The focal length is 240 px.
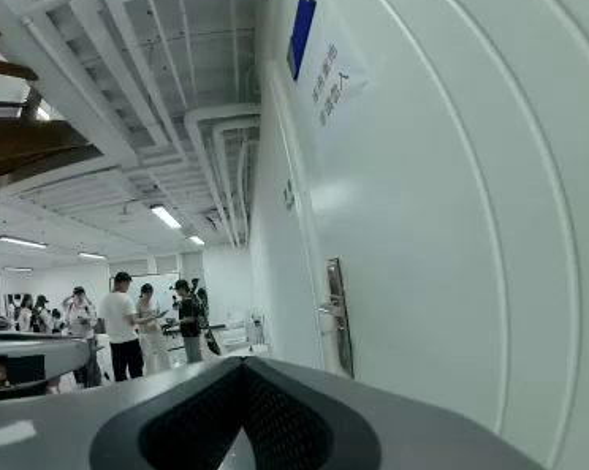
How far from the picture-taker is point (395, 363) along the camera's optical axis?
16.17 inches

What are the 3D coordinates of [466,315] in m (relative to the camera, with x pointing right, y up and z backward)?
(0.214, -0.094, -0.261)

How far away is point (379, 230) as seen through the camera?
0.440 m

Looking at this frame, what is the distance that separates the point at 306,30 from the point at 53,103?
170.6 centimetres

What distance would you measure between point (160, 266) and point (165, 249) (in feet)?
1.247

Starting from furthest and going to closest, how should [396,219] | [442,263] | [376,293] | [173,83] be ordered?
[173,83], [376,293], [396,219], [442,263]

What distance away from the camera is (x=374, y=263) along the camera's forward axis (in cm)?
46.8

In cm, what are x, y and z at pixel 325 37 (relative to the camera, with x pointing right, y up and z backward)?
(8.8, 45.3, -47.3)

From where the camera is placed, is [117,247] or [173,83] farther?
[117,247]

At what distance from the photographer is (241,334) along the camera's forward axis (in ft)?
11.605

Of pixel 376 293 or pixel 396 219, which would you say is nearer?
pixel 396 219

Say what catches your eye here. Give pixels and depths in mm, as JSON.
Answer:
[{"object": "lock plate", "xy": [338, 317], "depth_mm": 655}]

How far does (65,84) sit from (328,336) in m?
1.974

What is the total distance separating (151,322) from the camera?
2.707m

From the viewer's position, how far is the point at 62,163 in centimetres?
150.8

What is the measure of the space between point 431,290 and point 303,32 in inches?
27.83

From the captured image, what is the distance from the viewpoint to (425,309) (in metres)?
0.336

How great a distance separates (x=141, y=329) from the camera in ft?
8.590
